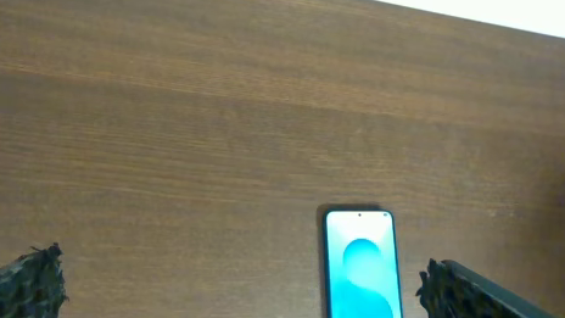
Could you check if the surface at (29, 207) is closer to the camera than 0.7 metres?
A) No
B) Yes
B)
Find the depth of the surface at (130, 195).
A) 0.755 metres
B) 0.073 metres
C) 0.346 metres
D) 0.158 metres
C)
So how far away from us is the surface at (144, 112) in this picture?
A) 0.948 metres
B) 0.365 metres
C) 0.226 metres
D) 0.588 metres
B)
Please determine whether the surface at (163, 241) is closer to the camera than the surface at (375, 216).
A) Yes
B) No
A)
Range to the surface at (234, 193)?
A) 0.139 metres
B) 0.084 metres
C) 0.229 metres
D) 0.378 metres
D)
